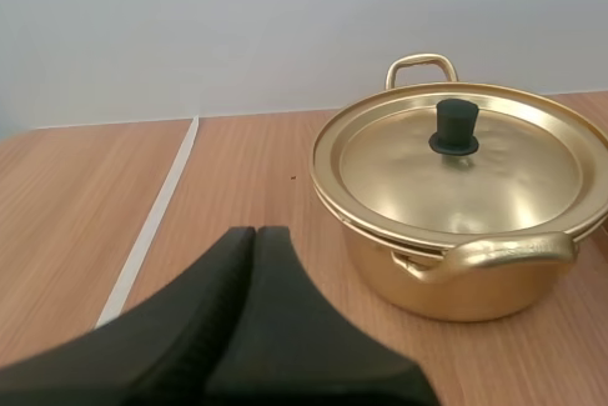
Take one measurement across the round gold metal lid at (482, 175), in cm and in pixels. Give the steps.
Actual span ≈ 16.9 cm
Edge pixels: (335, 116), (598, 221)
Span in pixels = √((598 - 335)² + (221 - 116)²) = 283 px
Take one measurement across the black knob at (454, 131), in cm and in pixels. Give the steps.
Actual span ≈ 3.2 cm
Edge pixels: (454, 99), (454, 155)
Span in pixels = 155 - 99 = 56 px
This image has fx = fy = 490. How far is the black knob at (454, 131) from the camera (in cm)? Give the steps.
Depth = focal length × actual span / span in pixels = 490 × 3.2 / 56 = 28.0 cm
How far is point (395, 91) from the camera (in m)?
0.350
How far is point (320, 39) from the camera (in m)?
0.465
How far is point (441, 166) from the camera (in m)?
0.265
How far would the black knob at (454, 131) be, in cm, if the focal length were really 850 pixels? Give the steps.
Depth = focal length × actual span / span in pixels = 850 × 3.2 / 56 = 48.6 cm
